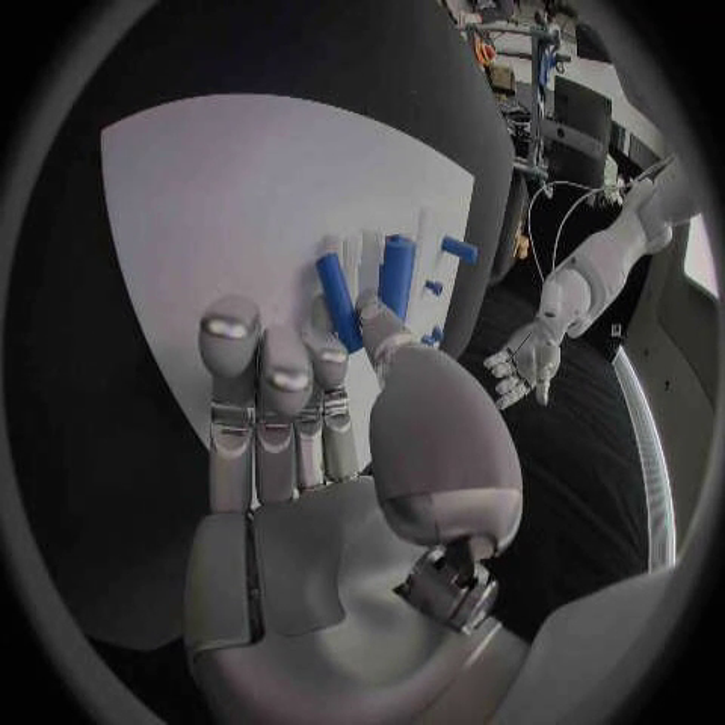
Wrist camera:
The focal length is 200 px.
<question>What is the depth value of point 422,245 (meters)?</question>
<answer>Looks like 0.191 meters.</answer>
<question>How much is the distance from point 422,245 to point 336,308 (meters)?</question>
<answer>Just about 0.128 meters.</answer>
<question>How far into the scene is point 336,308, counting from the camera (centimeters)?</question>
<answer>Roughly 12.2 centimeters.</answer>
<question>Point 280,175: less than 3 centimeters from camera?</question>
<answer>No</answer>
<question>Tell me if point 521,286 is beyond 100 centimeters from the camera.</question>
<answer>Yes</answer>
